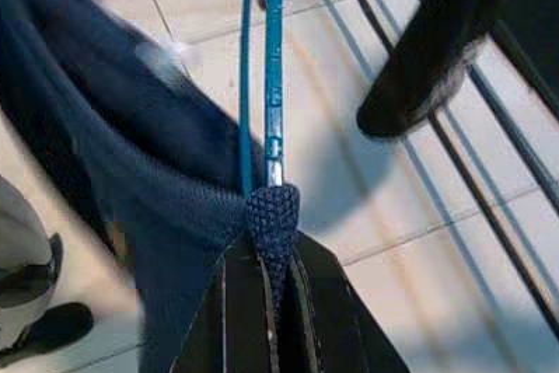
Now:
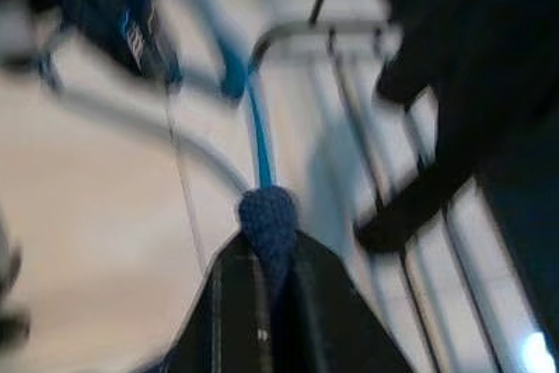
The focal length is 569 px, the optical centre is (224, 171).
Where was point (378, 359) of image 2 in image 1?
on the gripper
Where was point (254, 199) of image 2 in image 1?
on the gripper
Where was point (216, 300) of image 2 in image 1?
on the gripper
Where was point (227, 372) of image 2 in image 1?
on the gripper
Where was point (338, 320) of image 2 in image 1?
on the gripper
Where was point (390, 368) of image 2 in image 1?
on the gripper
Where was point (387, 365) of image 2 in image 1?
on the gripper
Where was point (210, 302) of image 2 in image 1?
on the gripper
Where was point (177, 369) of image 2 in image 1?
on the gripper
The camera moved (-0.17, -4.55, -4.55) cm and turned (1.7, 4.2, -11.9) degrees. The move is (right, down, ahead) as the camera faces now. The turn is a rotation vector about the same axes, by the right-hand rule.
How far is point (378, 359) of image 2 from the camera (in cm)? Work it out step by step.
Match in image 1: it moves with the camera, so can't triangulate
Depth by eye ≈ 7.1 cm
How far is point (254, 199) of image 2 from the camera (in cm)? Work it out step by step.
Match in image 1: it moves with the camera, so can't triangulate
Depth by eye ≈ 9.3 cm
